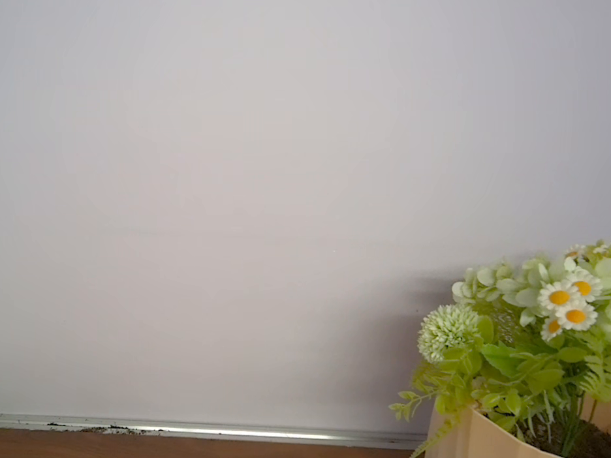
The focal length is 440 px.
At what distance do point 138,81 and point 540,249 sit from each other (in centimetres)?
49.4

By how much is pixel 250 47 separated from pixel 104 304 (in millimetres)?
331

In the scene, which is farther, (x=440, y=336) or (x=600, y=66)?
(x=600, y=66)

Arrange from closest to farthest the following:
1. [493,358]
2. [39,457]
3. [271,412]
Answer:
1. [493,358]
2. [39,457]
3. [271,412]

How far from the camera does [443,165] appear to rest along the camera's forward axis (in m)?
0.554

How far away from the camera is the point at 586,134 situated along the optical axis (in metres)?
0.574

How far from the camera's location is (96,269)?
0.512 meters

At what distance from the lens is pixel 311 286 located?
22.64 inches

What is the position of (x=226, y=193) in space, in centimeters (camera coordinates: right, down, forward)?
(-9.3, -3.7, 51.4)

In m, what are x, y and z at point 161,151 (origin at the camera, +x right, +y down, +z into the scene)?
(-0.160, -0.081, 0.483)

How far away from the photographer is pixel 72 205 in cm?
48.0

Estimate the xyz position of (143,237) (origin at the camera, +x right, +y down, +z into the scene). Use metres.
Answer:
(-0.196, 0.009, 0.511)

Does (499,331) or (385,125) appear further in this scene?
(385,125)

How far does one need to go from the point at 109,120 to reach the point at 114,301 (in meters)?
0.213

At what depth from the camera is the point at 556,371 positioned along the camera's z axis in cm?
41.5

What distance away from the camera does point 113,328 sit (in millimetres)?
542

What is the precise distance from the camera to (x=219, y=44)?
1.522ft

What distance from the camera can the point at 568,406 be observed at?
491 mm

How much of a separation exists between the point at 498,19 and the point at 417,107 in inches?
3.62

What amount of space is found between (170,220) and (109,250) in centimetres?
8.5

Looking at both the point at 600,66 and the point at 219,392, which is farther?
the point at 219,392

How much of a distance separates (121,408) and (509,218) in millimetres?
549

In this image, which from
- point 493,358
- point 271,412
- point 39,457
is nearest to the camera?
point 493,358
